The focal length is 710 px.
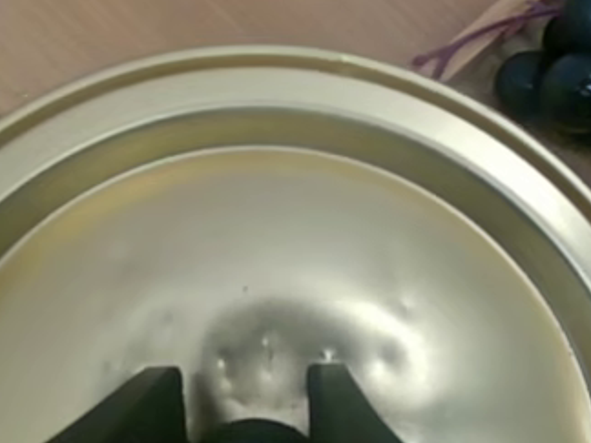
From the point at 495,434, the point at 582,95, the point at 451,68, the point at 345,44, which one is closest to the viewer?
the point at 495,434

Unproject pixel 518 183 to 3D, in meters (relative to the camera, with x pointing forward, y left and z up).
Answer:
(0.138, -0.044, 0.008)

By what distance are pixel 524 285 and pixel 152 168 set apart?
3.12 inches

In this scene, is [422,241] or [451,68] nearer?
[422,241]

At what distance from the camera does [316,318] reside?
0.469ft

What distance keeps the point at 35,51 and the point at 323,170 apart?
0.138 metres

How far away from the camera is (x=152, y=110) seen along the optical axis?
5.66 inches

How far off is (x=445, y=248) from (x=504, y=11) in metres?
0.097

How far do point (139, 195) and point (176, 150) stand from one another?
1.2cm

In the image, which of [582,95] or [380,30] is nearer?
[582,95]

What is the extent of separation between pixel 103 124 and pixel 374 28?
0.121m

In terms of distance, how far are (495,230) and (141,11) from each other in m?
0.153

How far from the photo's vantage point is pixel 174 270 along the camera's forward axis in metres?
0.145

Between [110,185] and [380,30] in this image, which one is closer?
[110,185]

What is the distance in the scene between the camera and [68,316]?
145mm

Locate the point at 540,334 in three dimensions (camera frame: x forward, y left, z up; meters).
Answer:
(0.140, -0.049, -0.023)

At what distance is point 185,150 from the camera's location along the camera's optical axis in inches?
5.78

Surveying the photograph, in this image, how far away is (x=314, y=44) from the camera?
9.27 inches

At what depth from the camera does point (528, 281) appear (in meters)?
0.141

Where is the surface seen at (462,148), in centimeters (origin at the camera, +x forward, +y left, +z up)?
(14.0, -3.3, 1.4)

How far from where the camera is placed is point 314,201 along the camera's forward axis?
0.146 meters

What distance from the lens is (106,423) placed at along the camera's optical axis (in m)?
0.100

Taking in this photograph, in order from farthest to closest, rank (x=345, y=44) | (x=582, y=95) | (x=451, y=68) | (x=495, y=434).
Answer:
(x=345, y=44), (x=451, y=68), (x=582, y=95), (x=495, y=434)
